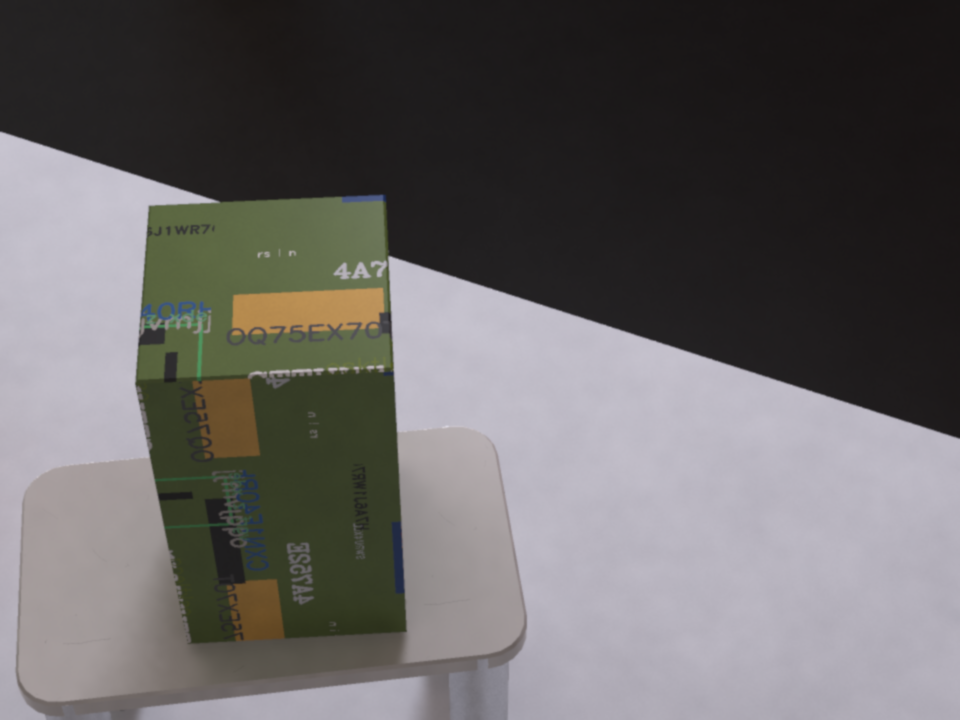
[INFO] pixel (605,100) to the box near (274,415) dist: 1.74m.
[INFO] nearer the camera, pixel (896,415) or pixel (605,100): Pixel (896,415).
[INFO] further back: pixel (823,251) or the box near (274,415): Pixel (823,251).
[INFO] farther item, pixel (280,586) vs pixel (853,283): Pixel (853,283).
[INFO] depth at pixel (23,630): 0.61m.
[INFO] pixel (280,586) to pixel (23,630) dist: 0.09m.
